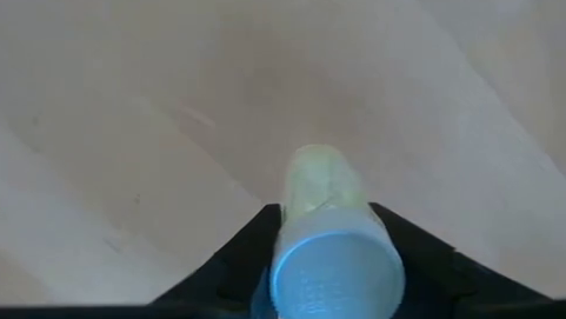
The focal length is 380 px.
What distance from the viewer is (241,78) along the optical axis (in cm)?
14.1

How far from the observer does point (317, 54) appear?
0.451 ft

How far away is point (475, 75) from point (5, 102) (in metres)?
0.18

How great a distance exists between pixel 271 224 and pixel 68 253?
12.2 centimetres

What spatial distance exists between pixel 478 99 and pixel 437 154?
25mm

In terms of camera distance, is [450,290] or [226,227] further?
[226,227]

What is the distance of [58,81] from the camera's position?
0.474 ft

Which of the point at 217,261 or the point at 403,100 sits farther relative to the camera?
the point at 403,100

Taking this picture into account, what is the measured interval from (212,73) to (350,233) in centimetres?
9.3

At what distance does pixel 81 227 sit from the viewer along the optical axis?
0.530 ft

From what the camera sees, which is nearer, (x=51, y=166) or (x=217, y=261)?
(x=217, y=261)

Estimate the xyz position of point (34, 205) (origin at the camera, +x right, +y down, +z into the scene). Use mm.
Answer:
(-104, 19, 160)

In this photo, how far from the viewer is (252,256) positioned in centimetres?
7.1

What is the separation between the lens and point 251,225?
87 millimetres

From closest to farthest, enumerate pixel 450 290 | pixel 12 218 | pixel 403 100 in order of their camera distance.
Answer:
pixel 450 290 < pixel 403 100 < pixel 12 218

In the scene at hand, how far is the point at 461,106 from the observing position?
140 mm

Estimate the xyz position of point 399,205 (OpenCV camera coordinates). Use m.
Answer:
(0.047, 0.018, 0.152)

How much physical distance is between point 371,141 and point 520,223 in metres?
0.07

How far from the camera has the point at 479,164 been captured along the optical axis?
0.479 feet

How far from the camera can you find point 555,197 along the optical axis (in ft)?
0.49

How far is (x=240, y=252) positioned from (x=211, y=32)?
92mm

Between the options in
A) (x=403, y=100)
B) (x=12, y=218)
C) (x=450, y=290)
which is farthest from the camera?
(x=12, y=218)

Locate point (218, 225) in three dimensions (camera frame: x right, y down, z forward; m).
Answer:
(-0.027, 0.027, 0.158)
